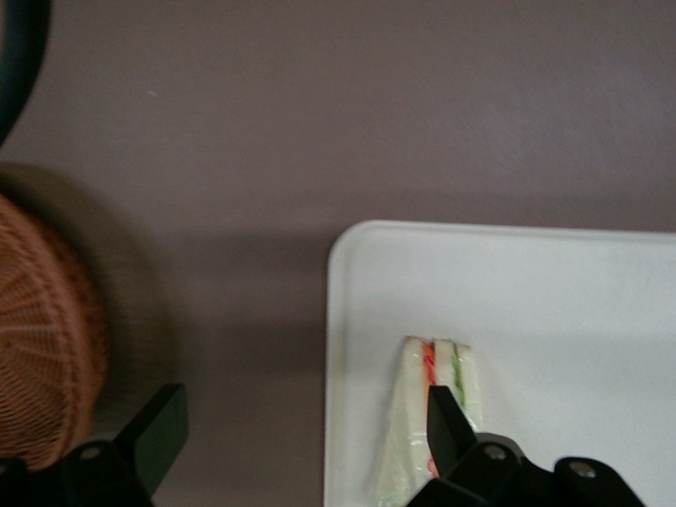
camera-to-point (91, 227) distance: 325mm
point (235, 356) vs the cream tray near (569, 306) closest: The cream tray near (569, 306)
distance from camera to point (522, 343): 282mm
